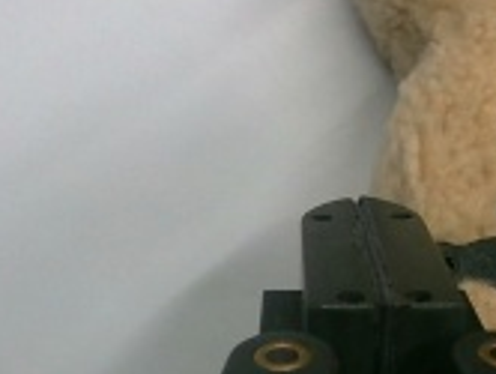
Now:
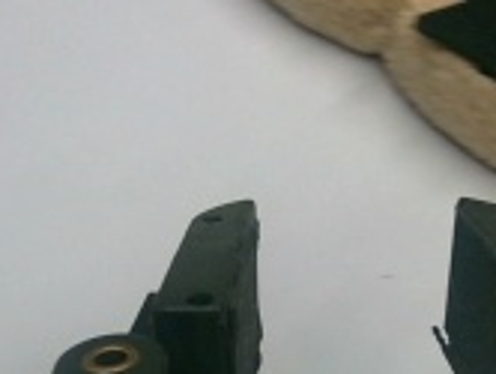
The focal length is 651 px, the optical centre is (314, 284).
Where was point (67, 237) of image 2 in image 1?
[140, 170]
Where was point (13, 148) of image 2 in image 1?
[50, 23]
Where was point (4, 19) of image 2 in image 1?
out of view
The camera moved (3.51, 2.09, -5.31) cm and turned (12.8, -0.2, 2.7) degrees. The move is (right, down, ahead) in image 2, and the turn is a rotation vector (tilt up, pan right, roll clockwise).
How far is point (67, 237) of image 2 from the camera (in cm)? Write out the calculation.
In image 1: (140, 170)
Lens distortion: small
Corrected for the turn = (140, 170) rotated by (-12.8, 0.2, -2.7) degrees = (143, 325)
Parallax in y = 325 - 237 = 88 px
Pixels from centre = 325 - 284 = 41 px
Depth = (focal length × move down - pixels from centre × move ahead) / parallax = (651 × 2.09 - 41 × (-5.31)) / 88 = (1360.59 - (-217.71)) / 88 = 1578.3 / 88 = 17.9 cm
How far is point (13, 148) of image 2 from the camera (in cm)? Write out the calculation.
In image 1: (50, 23)
Lens distortion: small
Corrected for the turn = (50, 23) rotated by (-12.8, 0.2, -2.7) degrees = (60, 192)
Parallax in x = 60 - 13 = 47 px
Pixels from centre = 60 - 314 = -254 px
Depth = (focal length × move right - pixels from centre × move ahead) / parallax = (651 × 3.51 - (-254) × (-5.31)) / 47 = (2285.01 - 1348.74) / 47 = 936.27 / 47 = 19.9 cm
